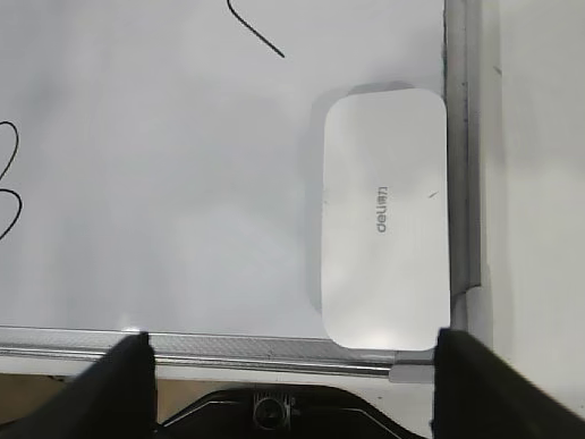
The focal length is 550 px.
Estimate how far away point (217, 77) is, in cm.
34.4
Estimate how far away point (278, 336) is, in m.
0.307
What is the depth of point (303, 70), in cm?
32.9
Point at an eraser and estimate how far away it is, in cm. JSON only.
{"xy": [384, 219], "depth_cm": 27.0}
